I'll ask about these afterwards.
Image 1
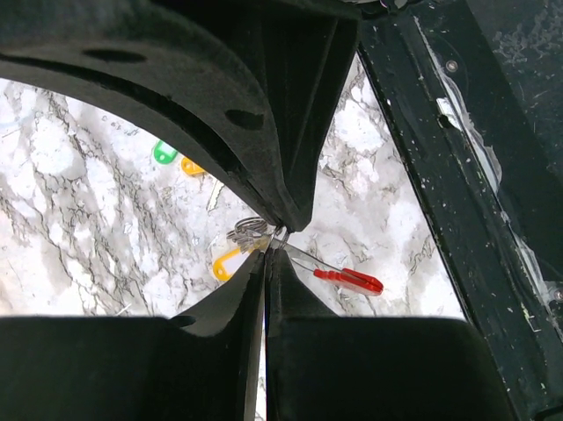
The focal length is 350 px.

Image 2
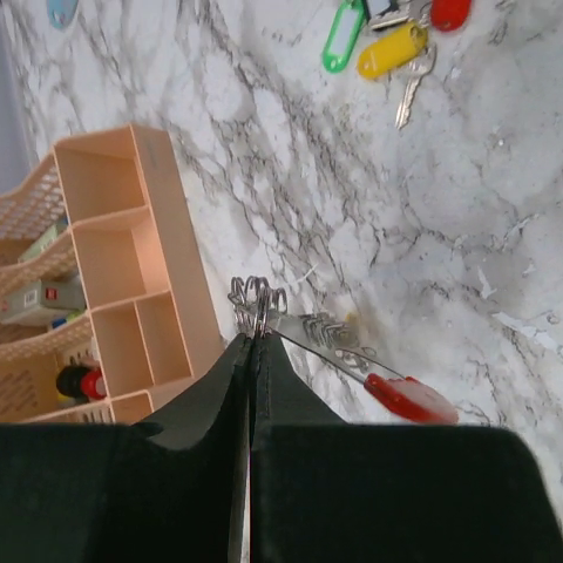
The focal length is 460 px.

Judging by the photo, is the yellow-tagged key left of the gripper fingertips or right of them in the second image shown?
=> right
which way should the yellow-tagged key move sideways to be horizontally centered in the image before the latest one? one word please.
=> right
